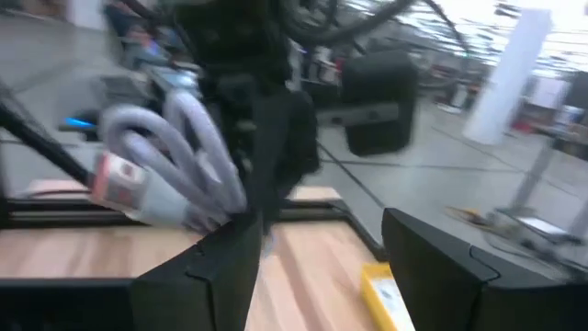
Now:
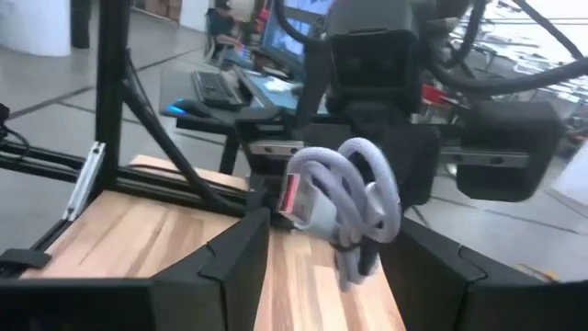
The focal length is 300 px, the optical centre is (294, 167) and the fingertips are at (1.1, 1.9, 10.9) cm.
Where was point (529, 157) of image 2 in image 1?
[398, 107]
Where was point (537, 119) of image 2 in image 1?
[392, 67]
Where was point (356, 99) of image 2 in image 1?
[224, 75]
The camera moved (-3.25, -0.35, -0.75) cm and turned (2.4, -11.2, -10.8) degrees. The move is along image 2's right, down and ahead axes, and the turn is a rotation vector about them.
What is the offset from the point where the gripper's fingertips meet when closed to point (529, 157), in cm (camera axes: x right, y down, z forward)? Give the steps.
Match in image 1: (398, 107)
Lens distortion: small
With the camera's turn undone = (398, 107) rotated by (-2.4, 11.2, 10.8) degrees = (478, 143)
Shift in x = 478 - 529 = -51 px
Pixels from centre = 478 - 294 = 184 px
Depth = (focal length × move right - pixels from centre × move ahead) / shift = (300 × (-3.25) - 184 × (-0.75)) / (-51) = (-975 - (-138)) / (-51) = -837 / (-51) = 16.4 cm
Right of the camera ≈ 13.0 cm
Down from the camera ≈ -0.5 cm
From the fingertips = (right, down, depth) - fingertips = (13.0, -0.5, 16.4) - (1.1, 1.9, 10.9) = (11.9, -2.4, 5.5) cm
Between the fingers? no
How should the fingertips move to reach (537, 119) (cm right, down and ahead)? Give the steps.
Match in image 1: (392, 67)
Lens distortion: small
With the camera's turn undone = (392, 67) rotated by (-2.4, 11.2, 10.8) degrees = (478, 99)
Shift in x = 478 - 537 = -59 px
Pixels from centre = 478 - 294 = 184 px
Depth = (focal length × move right - pixels from centre × move ahead) / shift = (300 × (-3.25) - 184 × (-0.75)) / (-59) = (-975 - (-138)) / (-59) = -837 / (-59) = 14.2 cm
Right of the camera = (x - centre x) × depth / focal length = (537 - 294) × 14.2 / 300 = 11.5 cm
Down from the camera = (y - centre y) × depth / focal length = (119 - 167) × 14.2 / 300 = -2.3 cm
From the fingertips = (right, down, depth) - fingertips = (11.5, -2.3, 14.2) - (1.1, 1.9, 10.9) = (10.4, -4.2, 3.3) cm
Between the fingers? no
